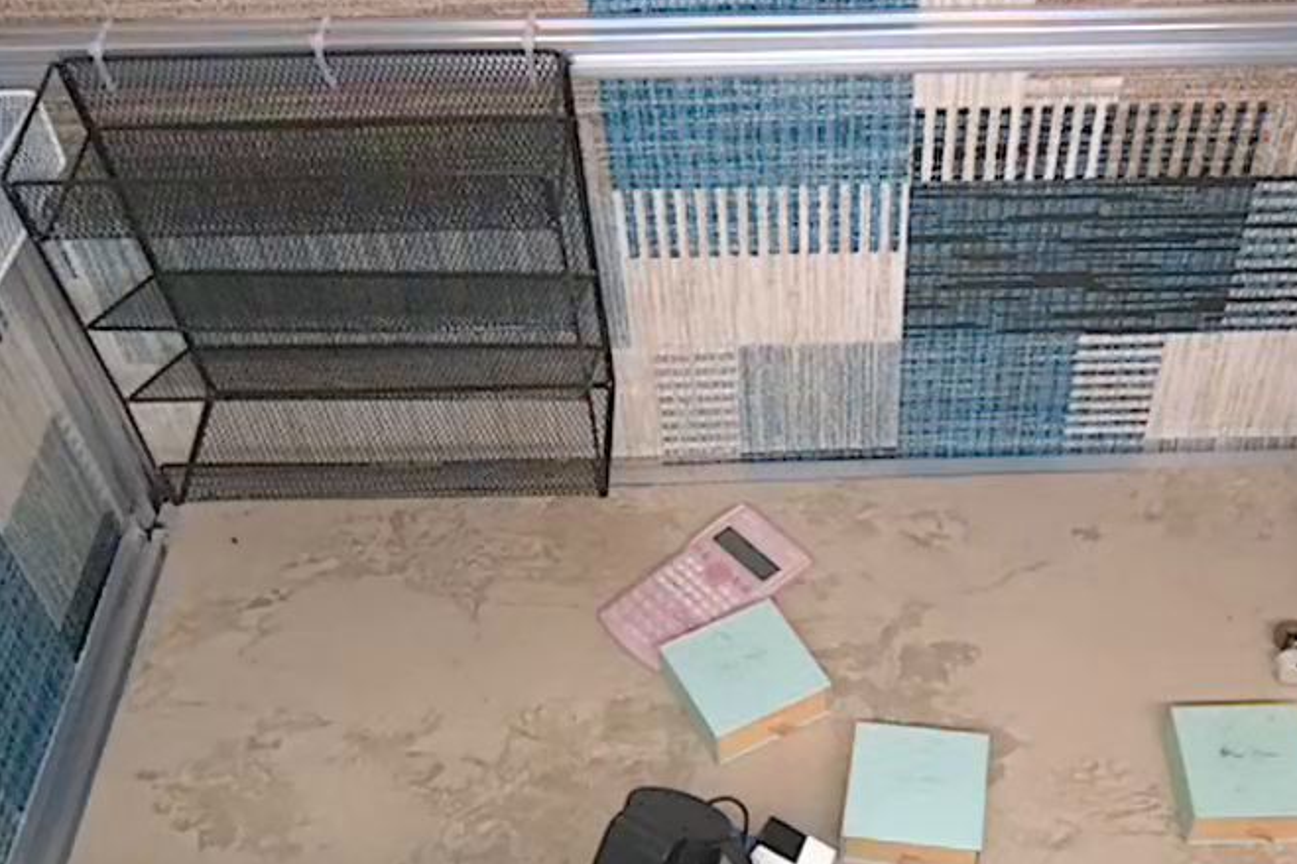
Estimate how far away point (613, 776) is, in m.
1.052
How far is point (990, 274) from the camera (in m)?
1.135
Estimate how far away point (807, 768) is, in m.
1.050
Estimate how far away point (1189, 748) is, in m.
1.021
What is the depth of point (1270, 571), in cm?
117.4
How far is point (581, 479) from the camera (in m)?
1.085
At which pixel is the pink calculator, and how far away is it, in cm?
(737, 559), 114.7 cm
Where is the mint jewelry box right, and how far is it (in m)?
(1242, 774), 1.007 m
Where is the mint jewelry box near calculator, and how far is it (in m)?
(744, 681), 1.059 m
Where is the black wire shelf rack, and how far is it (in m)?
(268, 260), 1.107 m
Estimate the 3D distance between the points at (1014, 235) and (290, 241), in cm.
53.6
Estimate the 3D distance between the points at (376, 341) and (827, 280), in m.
0.353
